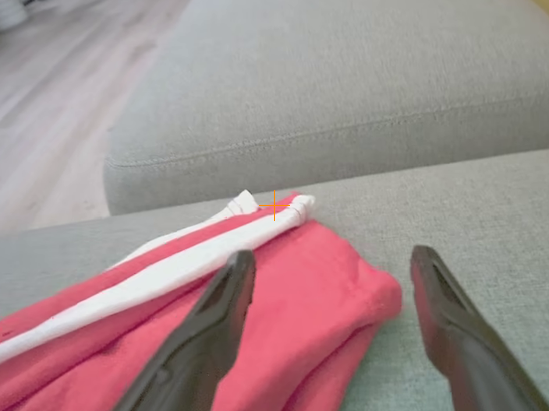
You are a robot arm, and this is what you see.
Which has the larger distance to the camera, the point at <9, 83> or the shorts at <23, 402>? point at <9, 83>
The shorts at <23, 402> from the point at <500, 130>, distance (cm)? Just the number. 39.2
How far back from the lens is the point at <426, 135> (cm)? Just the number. 35.5
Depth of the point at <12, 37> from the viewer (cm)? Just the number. 265.4
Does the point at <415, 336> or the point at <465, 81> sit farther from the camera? point at <465, 81>
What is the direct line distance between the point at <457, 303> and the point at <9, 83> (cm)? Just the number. 230.4
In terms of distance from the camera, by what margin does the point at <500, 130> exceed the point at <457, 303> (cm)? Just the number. 26.0
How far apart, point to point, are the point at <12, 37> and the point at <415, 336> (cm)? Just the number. 320.8
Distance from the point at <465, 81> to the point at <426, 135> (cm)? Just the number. 6.4
